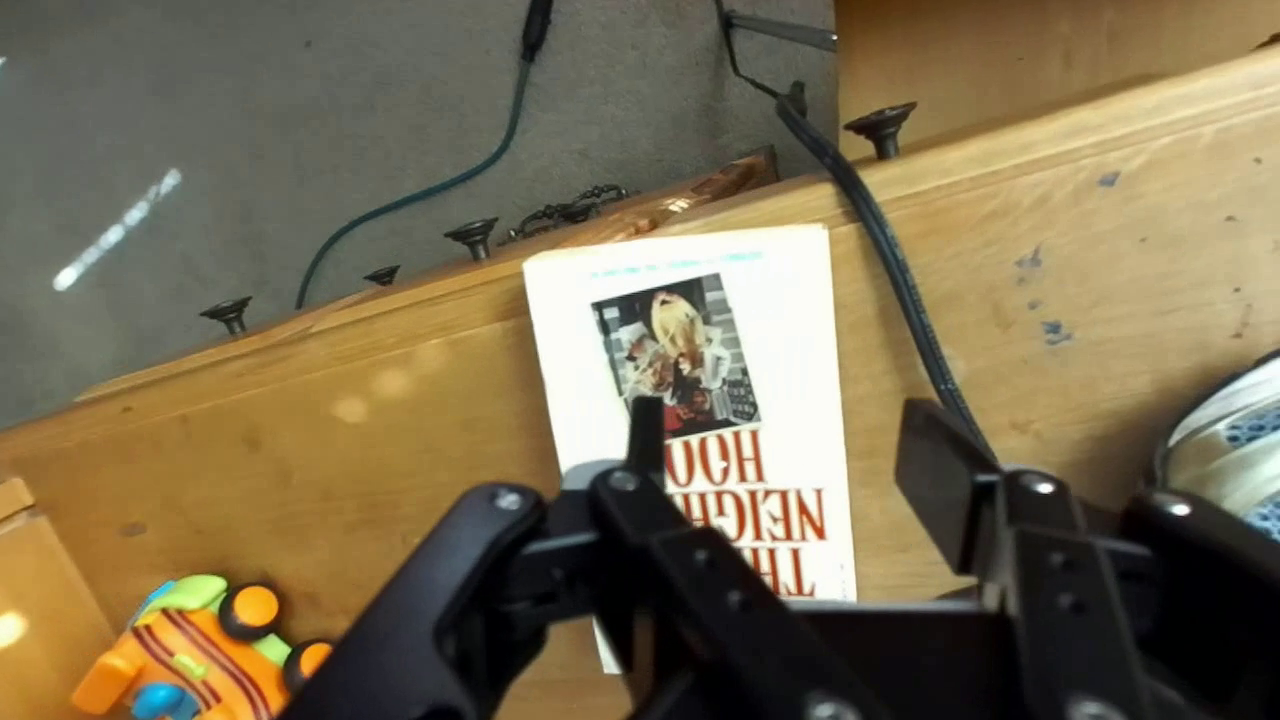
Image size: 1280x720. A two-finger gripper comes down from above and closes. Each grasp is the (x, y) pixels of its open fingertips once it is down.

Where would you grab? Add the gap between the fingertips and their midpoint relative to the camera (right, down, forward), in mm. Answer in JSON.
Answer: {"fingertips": [[869, 320], [954, 286]], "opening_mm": 29, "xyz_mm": [90, -20, 250]}

